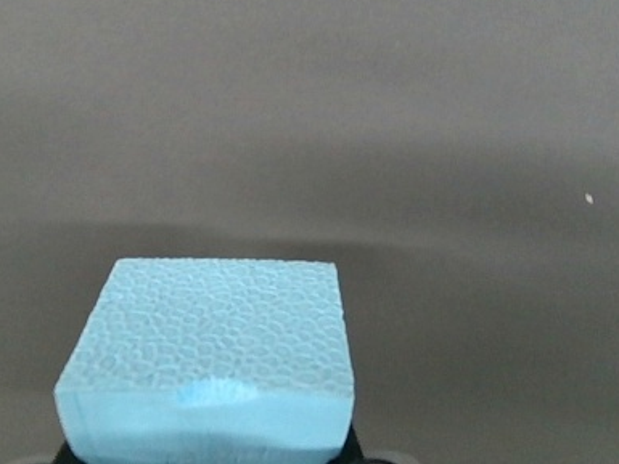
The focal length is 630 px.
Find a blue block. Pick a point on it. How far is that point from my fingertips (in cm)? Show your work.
Where the fingertips would meet: pixel (219, 449), depth ≈ 16.4 cm
Blue block: pixel (206, 387), depth ≈ 11.4 cm
Forward = object depth − fingertip depth = 11.4 − 16.4 = -5.0 cm
Right of the fingertips ≈ 0.1 cm
Down from the fingertips ≈ -3.1 cm
Distance = √(forward² + right² + down²) = √((-5.0)² + 0.1² + (-3.1)²) = 5.9 cm
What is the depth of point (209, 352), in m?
0.12
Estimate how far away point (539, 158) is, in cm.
23.2
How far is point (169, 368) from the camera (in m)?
0.12
